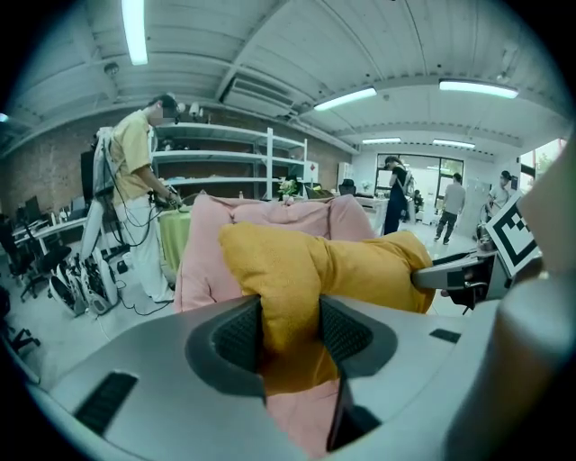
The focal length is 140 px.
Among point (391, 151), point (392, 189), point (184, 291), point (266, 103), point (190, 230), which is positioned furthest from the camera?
point (391, 151)

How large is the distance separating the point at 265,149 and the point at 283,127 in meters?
0.946

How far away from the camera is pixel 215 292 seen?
1.007 feet

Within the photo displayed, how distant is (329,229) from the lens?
535mm

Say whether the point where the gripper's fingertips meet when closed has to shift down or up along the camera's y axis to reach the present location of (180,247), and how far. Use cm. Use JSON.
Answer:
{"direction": "down", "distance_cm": 6.3}

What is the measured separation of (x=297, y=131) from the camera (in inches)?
131.57

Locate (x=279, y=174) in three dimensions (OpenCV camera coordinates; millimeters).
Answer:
(-274, -1359, 3214)

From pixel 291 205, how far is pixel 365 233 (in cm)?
29.5

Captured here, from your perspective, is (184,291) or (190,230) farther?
(190,230)

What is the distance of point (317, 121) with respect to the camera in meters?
3.411

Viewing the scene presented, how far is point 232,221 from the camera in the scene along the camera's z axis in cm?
43.0

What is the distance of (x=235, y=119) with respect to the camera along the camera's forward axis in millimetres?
2250

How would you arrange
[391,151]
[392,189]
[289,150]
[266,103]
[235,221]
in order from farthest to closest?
1. [391,151]
2. [289,150]
3. [266,103]
4. [392,189]
5. [235,221]

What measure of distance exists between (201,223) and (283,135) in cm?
363.4

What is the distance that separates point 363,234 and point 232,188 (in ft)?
8.684

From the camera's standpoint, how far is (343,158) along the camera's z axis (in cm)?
511.6

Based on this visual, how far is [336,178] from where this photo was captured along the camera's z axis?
5.079m

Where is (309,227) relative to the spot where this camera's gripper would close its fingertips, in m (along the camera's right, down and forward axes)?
(0.058, -0.060, 0.372)

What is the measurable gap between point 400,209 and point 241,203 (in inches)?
90.51

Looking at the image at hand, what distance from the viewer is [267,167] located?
7.914 feet

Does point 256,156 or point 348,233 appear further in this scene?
point 256,156

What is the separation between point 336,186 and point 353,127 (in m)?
2.277

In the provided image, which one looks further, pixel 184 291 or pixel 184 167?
pixel 184 167

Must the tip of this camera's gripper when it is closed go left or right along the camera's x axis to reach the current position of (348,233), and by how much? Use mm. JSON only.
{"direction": "right", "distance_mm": 209}

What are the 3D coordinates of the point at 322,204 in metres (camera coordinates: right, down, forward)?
(0.129, -0.099, 0.535)

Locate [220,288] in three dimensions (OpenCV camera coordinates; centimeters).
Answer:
(-18.4, 15.5, 31.7)

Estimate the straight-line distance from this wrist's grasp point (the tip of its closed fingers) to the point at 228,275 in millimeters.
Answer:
307
